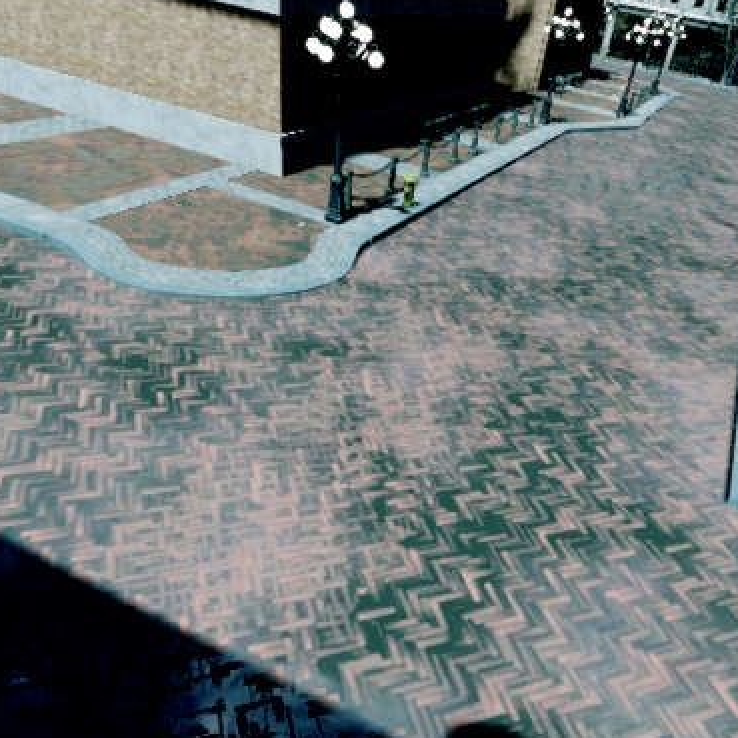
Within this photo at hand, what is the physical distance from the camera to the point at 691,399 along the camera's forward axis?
30.8ft

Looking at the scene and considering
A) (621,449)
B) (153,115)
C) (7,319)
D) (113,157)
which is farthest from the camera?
(153,115)

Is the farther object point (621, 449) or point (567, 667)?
point (621, 449)

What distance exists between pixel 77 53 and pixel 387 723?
17930 mm

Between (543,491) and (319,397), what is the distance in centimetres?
315

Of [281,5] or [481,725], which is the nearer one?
[481,725]

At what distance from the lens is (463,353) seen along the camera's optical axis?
9.94 meters

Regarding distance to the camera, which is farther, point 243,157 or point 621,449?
point 243,157

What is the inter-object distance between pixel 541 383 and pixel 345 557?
180 inches

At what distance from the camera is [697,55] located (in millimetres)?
50477

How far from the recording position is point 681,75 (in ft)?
165

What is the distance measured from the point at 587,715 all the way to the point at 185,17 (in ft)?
52.7

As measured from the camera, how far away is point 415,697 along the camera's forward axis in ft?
16.1

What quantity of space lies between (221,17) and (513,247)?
7879 millimetres

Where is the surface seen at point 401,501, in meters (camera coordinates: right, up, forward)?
(0.37, -1.48, 6.92)

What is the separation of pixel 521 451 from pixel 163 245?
7.57m

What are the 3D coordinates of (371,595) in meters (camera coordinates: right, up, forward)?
(0.03, -2.13, 5.78)

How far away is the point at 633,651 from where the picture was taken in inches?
212

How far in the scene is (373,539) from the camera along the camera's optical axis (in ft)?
21.0

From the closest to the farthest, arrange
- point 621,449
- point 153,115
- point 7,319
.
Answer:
point 621,449, point 7,319, point 153,115

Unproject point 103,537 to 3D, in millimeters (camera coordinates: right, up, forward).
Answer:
(-2490, -1626, 6194)

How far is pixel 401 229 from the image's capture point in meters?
14.4

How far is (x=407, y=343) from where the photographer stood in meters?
10.0
